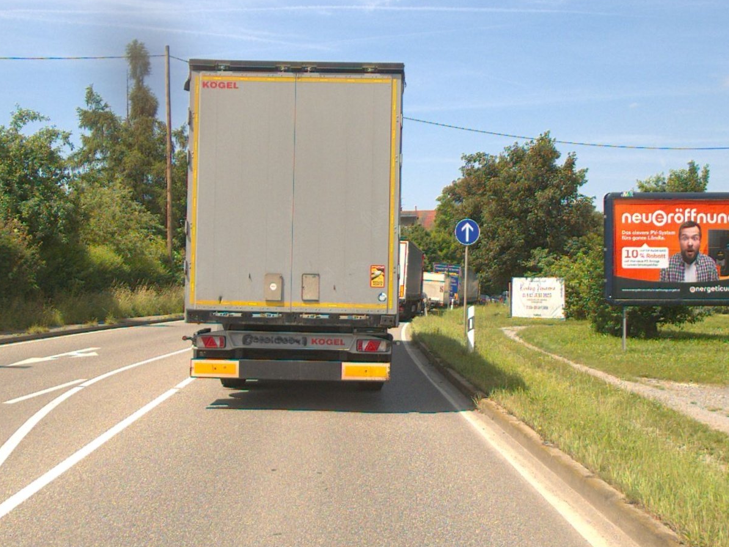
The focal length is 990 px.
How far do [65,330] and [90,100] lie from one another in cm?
3049

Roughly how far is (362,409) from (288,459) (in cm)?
334

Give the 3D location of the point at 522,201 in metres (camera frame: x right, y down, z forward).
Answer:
(7.83, -3.42, 49.41)

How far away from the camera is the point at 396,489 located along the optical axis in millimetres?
7358

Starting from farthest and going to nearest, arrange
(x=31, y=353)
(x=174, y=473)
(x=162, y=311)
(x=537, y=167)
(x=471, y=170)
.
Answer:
(x=471, y=170)
(x=537, y=167)
(x=162, y=311)
(x=31, y=353)
(x=174, y=473)

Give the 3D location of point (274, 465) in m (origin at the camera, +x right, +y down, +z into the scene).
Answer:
(-0.76, 1.53, 8.21)

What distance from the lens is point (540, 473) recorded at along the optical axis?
8130mm

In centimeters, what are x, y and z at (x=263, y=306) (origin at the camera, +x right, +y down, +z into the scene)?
(-119, 37, 1152)

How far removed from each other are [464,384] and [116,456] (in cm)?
703

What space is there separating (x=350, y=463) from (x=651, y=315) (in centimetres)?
2605

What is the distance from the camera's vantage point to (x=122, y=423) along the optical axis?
10.4 metres

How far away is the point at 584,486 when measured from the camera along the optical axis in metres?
7.30

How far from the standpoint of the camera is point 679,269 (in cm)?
2638

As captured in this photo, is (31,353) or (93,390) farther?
(31,353)

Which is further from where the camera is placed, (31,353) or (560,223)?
(560,223)

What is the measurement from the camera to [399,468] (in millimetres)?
8329

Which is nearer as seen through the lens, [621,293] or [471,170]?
[621,293]

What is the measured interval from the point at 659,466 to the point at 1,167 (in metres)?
25.6

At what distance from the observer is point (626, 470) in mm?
6925

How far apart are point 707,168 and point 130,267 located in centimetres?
3626

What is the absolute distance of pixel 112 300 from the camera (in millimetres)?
34722

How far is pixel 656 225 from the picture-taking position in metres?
26.4

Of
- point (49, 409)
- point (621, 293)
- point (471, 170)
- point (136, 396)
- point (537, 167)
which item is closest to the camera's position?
point (49, 409)
